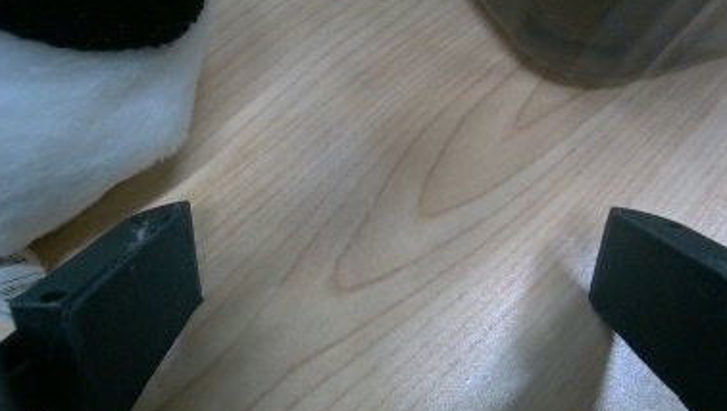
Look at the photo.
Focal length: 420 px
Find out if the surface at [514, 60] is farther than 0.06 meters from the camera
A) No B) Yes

B

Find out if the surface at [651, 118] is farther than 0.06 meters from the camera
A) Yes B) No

A

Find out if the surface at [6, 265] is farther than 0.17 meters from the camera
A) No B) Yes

A

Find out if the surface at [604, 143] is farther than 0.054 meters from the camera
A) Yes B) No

A

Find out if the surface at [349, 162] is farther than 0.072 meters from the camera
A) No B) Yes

B

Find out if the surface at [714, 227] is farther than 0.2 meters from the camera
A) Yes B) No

B

